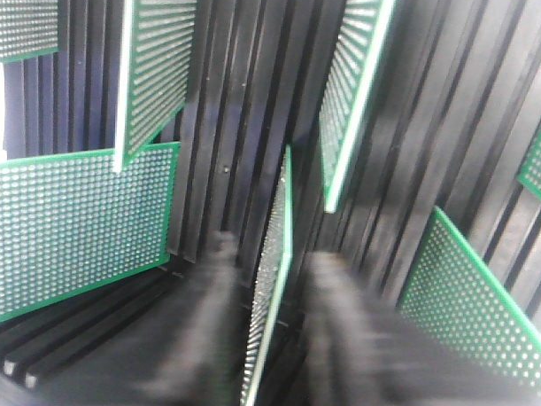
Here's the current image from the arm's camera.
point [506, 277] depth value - 145mm
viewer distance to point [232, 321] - 79mm
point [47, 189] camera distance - 142mm
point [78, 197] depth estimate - 151mm
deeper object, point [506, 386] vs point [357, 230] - point [357, 230]
